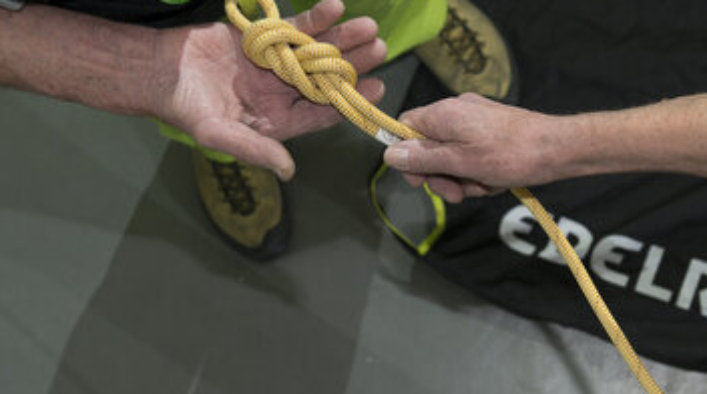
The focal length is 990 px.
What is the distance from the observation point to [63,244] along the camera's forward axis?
1.67 m

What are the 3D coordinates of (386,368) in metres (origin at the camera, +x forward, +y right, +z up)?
(1.55, 0.05, -0.27)

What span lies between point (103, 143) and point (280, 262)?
0.37m

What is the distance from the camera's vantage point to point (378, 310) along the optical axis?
1573mm

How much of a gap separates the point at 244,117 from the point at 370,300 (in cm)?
57

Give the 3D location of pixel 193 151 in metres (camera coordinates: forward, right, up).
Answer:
(1.65, -0.26, 0.07)

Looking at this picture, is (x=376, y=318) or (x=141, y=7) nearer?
(x=141, y=7)

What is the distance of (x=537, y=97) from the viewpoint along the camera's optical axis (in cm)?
159

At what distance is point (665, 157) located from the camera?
0.94 metres

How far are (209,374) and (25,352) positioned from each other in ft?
0.98

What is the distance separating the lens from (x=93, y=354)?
5.32 feet

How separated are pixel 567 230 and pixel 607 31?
0.35 meters

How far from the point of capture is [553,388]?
150 cm

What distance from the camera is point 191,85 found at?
104 cm

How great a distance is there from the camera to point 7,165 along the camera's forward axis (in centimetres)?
172

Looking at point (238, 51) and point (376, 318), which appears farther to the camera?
point (376, 318)

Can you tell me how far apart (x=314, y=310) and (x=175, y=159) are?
35 centimetres

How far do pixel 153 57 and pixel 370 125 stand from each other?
0.23 metres

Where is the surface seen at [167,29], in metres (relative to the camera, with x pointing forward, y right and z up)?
(1.07, -0.20, 0.18)

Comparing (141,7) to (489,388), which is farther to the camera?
(489,388)

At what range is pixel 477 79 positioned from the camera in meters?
1.56
